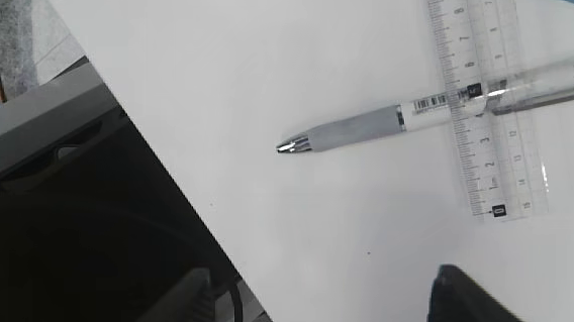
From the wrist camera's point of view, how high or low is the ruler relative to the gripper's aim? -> 2.1 in up
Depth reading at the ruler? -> 7.5 in
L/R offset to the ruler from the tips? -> 2.4 in right
